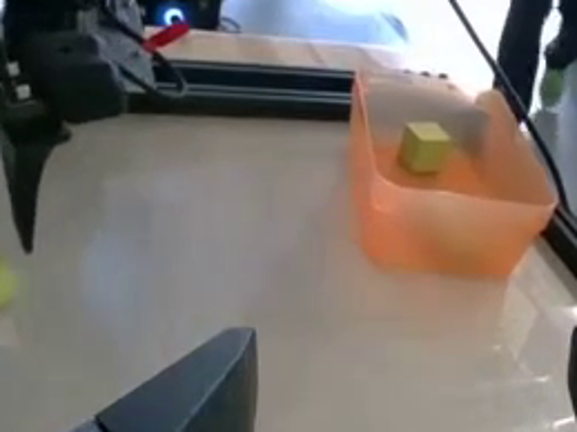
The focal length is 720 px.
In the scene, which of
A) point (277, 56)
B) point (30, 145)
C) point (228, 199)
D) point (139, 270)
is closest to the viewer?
point (30, 145)

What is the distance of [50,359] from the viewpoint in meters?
0.376

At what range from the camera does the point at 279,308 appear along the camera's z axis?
0.431 metres

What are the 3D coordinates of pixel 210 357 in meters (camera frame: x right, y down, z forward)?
(-0.010, 0.018, 0.094)

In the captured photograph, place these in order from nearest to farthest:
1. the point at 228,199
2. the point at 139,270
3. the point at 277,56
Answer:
1. the point at 139,270
2. the point at 228,199
3. the point at 277,56

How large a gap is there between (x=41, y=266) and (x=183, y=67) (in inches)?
10.12

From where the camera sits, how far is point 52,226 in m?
0.464

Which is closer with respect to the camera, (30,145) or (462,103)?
(30,145)

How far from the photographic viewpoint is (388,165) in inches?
23.11

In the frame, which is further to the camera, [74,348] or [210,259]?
[210,259]

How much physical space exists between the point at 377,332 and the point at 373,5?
3007 mm

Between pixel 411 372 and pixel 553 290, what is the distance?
0.482 feet

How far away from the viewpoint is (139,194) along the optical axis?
0.505m

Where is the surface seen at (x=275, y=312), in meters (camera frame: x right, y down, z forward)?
(-0.007, 0.057, 0.429)

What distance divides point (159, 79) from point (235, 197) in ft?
0.482

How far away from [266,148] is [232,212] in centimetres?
9.8

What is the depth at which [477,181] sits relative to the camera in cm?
57.9

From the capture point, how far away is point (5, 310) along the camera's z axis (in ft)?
1.307

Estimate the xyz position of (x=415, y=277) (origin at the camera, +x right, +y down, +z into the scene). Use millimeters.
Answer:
(85, 41, 477)

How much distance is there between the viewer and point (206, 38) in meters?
0.707

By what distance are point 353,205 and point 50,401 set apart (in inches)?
10.20

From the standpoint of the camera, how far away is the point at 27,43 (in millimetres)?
370

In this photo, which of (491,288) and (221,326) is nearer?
(221,326)
